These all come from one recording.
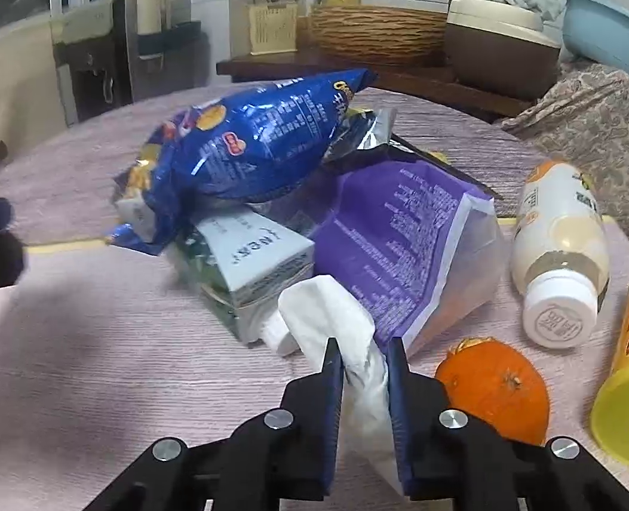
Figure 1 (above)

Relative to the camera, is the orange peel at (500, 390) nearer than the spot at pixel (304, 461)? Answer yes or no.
No.
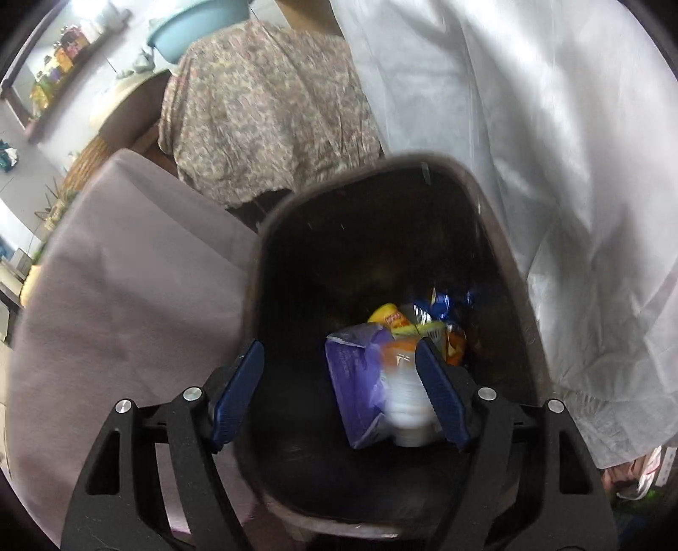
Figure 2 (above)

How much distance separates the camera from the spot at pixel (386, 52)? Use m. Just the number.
0.262
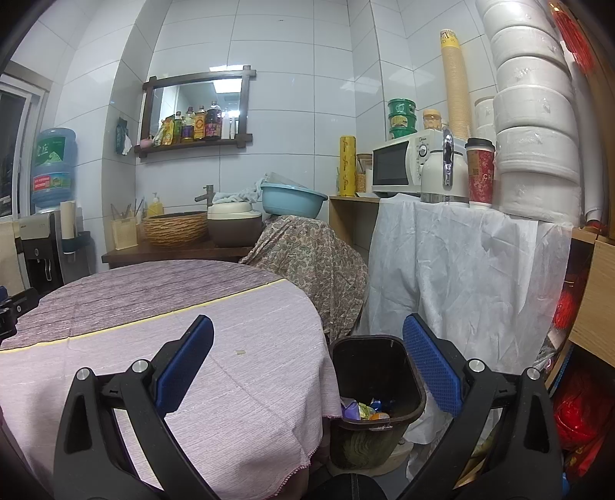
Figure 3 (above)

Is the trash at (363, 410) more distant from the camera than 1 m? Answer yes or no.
No.
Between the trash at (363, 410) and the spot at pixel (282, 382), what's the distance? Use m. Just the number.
0.463
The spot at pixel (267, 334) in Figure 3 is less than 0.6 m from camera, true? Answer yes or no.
Yes.
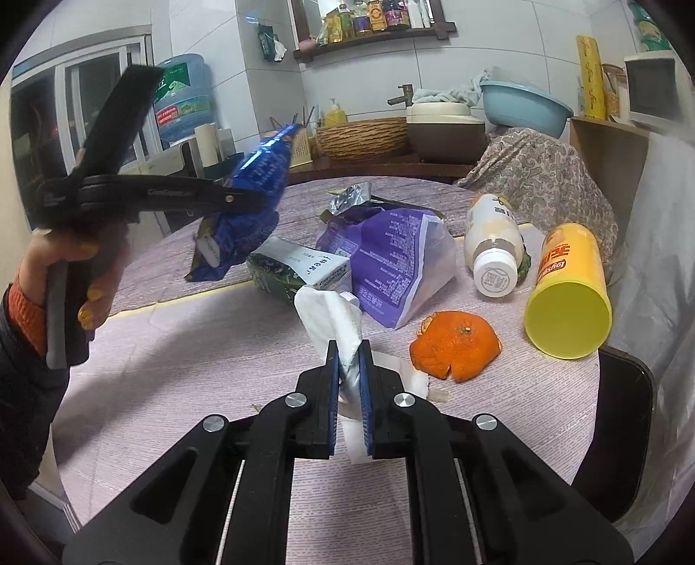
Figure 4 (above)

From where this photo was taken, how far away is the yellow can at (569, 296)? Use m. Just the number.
0.128
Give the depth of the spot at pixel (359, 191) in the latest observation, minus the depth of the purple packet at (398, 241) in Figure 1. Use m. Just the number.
0.074
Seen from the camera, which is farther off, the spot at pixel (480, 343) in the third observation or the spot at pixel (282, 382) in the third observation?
spot at pixel (480, 343) in the third observation
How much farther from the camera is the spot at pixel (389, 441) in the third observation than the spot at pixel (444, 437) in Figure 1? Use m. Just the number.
0.283
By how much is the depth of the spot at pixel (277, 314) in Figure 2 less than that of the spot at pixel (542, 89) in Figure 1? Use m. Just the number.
0.325
